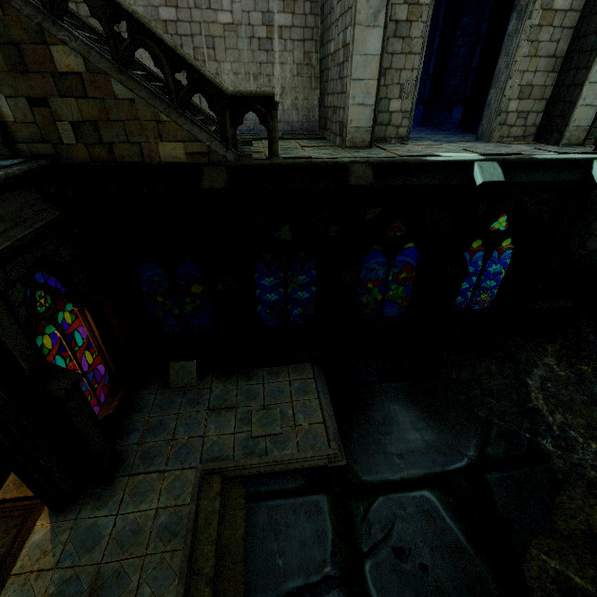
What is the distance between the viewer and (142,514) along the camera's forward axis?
6.47 m

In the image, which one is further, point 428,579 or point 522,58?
point 522,58

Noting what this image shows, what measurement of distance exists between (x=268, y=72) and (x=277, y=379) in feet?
33.8

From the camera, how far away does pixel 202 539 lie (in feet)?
20.1

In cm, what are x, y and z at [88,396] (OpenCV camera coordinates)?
(-632, 297, 918)

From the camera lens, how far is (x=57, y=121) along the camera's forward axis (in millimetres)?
5863

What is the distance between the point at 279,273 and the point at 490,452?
15.7 m

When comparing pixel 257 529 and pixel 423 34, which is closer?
pixel 257 529

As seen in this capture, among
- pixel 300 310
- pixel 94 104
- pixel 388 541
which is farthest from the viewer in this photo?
pixel 300 310

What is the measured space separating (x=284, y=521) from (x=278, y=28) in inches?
552

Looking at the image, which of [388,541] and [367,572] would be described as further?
[388,541]

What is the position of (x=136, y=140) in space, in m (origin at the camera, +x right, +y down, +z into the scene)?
(-3.30, -3.21, 6.19)

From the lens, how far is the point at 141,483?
699 cm

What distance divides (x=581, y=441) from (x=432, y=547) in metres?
5.16

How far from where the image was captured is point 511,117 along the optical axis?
9.50 meters

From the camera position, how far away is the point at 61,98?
5687 mm

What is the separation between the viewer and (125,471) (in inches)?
283

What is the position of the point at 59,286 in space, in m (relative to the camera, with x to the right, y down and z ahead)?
(-5.39, -0.26, 6.87)

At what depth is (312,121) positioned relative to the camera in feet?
36.7

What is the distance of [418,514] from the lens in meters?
6.71

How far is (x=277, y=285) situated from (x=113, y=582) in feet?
57.4

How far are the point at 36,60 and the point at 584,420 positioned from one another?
1485 centimetres

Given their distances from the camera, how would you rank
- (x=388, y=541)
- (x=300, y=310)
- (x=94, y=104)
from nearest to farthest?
(x=94, y=104), (x=388, y=541), (x=300, y=310)
